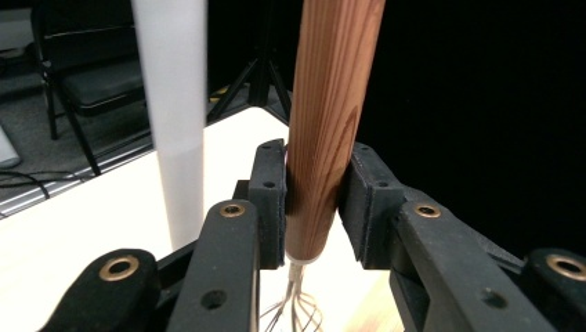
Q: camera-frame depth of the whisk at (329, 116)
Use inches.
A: 3.2in
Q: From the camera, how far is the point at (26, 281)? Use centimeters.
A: 34.9cm
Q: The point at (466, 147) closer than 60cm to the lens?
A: No
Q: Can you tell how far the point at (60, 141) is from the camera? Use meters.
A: 1.257m
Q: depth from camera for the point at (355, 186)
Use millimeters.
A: 90mm
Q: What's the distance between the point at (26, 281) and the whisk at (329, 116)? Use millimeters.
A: 443mm
